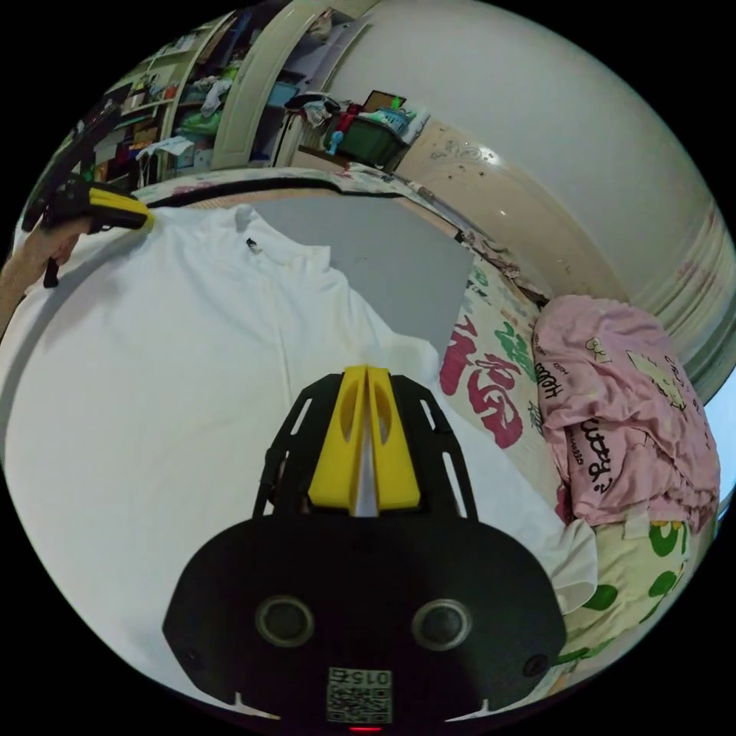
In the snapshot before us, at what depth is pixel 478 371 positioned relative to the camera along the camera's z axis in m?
0.419

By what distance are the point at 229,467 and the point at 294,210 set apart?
24.67 inches

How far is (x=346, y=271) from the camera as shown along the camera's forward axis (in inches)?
15.96

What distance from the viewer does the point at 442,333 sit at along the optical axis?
1.415ft

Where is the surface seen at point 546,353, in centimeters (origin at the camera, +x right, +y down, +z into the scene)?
(64.3, -7.4, 61.6)

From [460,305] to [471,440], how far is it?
393 millimetres

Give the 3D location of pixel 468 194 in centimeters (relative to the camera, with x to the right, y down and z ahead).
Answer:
(100.9, -174.5, 155.4)

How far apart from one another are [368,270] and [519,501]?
1.806 feet

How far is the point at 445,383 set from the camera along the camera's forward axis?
13.98 inches

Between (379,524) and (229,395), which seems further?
(229,395)

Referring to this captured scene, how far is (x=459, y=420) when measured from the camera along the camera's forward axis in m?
0.326

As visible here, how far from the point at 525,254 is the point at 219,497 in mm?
2548

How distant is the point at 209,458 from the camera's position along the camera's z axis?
0.524 ft

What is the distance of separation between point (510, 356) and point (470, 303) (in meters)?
0.200

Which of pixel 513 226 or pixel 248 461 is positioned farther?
pixel 513 226

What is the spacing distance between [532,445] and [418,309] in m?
0.400

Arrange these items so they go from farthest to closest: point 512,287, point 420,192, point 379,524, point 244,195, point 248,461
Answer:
point 420,192
point 512,287
point 244,195
point 248,461
point 379,524

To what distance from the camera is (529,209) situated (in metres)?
1.334

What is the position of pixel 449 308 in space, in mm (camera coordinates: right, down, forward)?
(213, -165, 514)

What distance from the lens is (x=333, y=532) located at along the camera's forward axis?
0.151 ft

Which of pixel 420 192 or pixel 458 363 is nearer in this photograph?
pixel 458 363

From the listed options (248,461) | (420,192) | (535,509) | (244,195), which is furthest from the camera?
(420,192)

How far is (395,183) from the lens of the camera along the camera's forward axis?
1.502m
